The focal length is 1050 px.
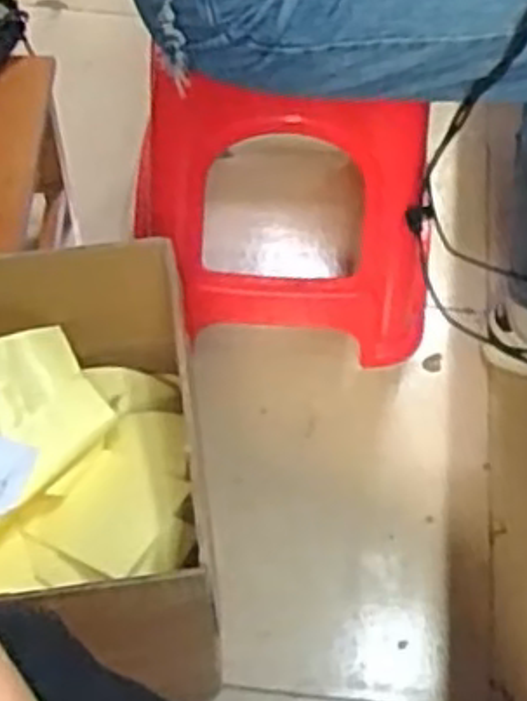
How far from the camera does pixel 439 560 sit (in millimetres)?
1250

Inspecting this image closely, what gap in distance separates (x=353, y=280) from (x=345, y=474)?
0.791ft

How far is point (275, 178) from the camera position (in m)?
1.54

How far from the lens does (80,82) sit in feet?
5.62

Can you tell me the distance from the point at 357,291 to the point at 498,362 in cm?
22.5

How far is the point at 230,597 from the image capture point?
1.25m

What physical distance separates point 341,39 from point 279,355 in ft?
1.88

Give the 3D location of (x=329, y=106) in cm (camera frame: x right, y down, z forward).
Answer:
(6.6, -24.3, 103.3)

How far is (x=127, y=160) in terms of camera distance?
67.12 inches

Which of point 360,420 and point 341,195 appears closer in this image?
point 360,420

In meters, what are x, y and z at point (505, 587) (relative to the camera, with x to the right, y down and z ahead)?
(0.279, 0.271, 1.229)

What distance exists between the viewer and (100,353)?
115.9 centimetres

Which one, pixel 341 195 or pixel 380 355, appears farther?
pixel 341 195

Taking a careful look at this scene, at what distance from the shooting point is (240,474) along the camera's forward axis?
1.30 metres

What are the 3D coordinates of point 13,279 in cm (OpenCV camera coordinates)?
(-23.9, -6.9, 101.1)

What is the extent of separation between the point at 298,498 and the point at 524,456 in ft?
0.93

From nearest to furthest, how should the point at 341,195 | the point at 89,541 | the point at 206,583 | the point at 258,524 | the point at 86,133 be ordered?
the point at 206,583 → the point at 89,541 → the point at 258,524 → the point at 341,195 → the point at 86,133

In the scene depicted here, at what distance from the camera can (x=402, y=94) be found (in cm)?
93.2

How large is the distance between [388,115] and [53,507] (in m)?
0.50

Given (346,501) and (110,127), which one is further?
(110,127)

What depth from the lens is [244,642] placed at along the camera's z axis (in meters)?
1.21

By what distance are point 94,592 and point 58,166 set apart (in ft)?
2.38

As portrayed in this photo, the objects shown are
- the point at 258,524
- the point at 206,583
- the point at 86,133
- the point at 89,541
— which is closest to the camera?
the point at 206,583
